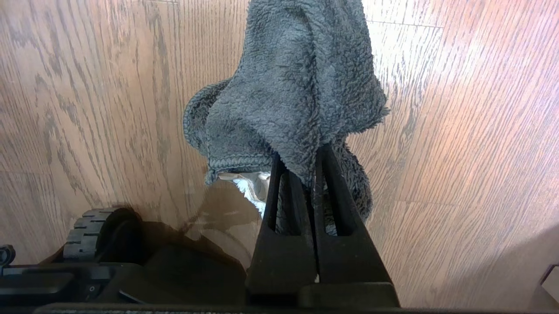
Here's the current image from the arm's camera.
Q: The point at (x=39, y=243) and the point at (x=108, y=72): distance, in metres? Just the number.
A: 0.421
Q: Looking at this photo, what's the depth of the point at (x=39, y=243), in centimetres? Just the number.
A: 59.5
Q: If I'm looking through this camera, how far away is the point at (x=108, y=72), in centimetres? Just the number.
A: 44.5
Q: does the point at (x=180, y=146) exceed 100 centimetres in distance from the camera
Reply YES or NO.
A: NO.
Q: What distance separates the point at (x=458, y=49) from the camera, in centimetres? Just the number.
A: 40.5
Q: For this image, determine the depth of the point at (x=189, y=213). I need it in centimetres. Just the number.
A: 54.8
